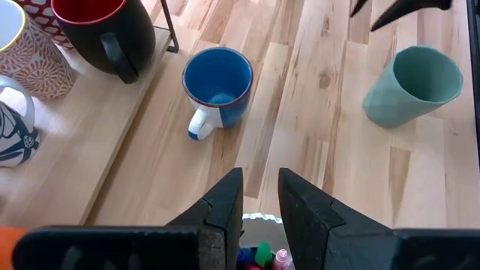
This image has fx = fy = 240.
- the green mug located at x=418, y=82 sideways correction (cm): right: 25.5
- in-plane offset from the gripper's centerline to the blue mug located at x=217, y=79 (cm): left: 4.6; up: 1.4
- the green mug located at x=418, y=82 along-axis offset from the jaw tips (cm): 27.1
